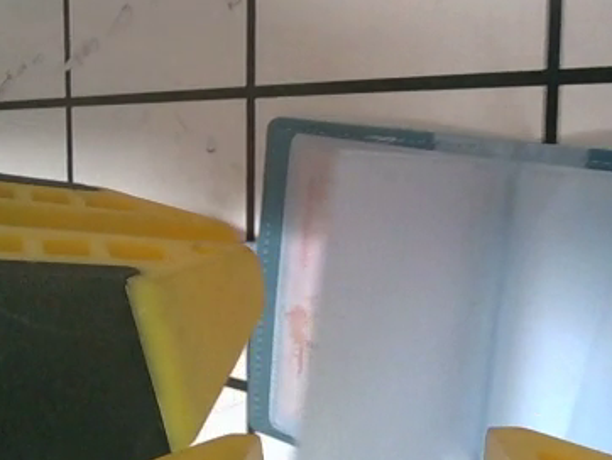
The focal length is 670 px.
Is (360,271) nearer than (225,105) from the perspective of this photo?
Yes

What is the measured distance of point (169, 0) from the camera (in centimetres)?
24.0

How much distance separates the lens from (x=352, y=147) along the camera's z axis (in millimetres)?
198

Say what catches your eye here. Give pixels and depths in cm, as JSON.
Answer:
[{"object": "whitish sleeve leaf", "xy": [394, 366], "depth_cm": 19.0}]

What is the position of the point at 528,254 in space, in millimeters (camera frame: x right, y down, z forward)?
(57, 6, 167)

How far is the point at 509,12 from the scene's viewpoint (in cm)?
16.6

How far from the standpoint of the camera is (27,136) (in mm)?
300

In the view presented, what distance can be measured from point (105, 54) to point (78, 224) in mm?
144

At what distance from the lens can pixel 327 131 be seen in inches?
8.01

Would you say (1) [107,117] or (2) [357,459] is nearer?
(2) [357,459]

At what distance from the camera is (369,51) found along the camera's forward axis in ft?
0.631

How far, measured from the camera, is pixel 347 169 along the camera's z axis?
0.656ft

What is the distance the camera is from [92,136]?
273mm

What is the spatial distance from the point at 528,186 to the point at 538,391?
0.172 ft

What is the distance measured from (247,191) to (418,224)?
6.6 centimetres

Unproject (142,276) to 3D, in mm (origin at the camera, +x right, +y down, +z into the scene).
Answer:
(-27, 8, 113)

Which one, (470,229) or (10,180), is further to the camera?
(470,229)

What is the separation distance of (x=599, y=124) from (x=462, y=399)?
8.0cm
